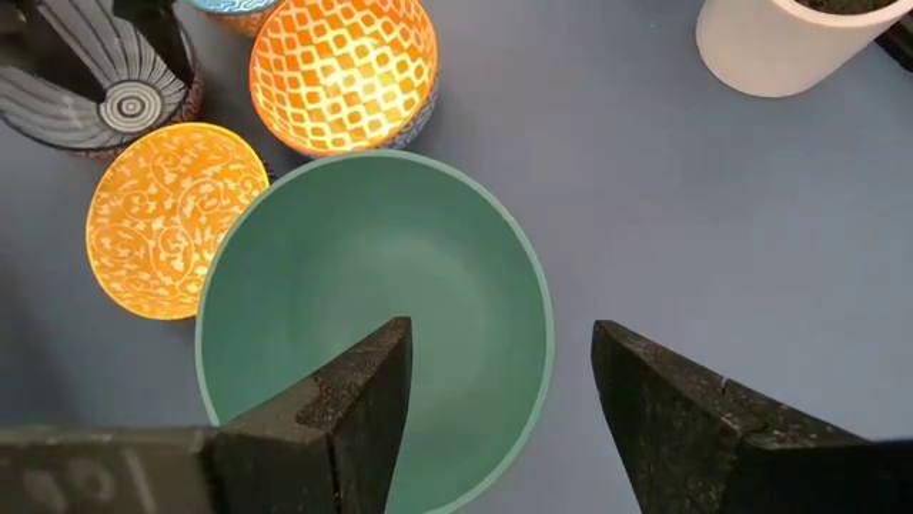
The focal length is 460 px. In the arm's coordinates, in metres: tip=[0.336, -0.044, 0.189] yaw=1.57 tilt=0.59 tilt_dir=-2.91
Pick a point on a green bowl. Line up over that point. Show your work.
Green bowl: pixel (370, 299)
Spot straight below the gripper: (516, 347)
Gap right in the picture ≈ -0.081 m
Gap up in the picture ≈ 0.028 m
Picture right, in the arm's axes = (cos(yaw), sin(yaw)) = (cos(1.57), sin(1.57)) = (0.001, 1.000)
Picture up, in the arm's axes = (-sin(yaw), cos(yaw)) = (-1.000, 0.001)
Move = gap right × picture right + gap up × picture up = -0.081 × (0.001, 1.000) + 0.028 × (-1.000, 0.001) = (-0.028, -0.081) m
New position = tip + move = (0.336, -0.044) + (-0.028, -0.081) = (0.308, -0.125) m
Length of the move = √((-0.028)² + (-0.081)²) = 0.086 m
Lined up before moving (within 0.02 m)? 0.086 ≥ 0.02, so no
